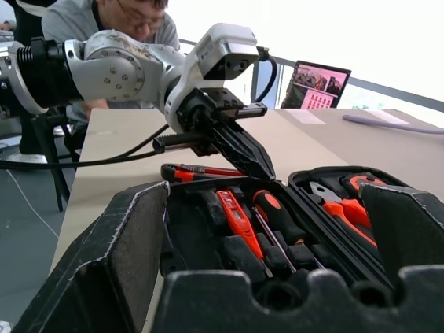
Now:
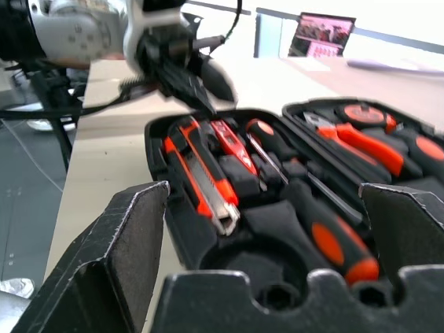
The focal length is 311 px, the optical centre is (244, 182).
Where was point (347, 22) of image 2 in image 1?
[343, 74]
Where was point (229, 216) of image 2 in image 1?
hidden
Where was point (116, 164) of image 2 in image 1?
hidden
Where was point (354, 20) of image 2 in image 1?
[349, 72]
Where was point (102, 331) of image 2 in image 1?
on the gripper
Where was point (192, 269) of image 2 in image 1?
on the gripper
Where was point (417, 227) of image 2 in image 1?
on the gripper
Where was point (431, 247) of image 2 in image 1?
on the gripper
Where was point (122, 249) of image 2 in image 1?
on the gripper
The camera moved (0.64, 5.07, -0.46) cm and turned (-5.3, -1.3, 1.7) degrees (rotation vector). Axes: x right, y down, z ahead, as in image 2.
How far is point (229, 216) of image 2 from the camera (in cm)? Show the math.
Match in image 1: hidden, so can't triangulate
Estimated depth ≈ 20.8 cm
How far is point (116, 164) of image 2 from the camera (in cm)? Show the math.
Match in image 1: hidden, so can't triangulate
Estimated depth ≈ 32.0 cm
